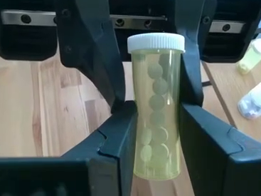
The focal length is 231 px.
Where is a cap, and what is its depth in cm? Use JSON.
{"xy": [156, 42], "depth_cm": 10.1}
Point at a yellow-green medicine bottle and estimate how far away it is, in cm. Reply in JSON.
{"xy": [156, 108], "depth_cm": 10.1}
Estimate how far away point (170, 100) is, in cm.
10.1
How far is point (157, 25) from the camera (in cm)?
15.4
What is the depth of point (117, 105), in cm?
11.4
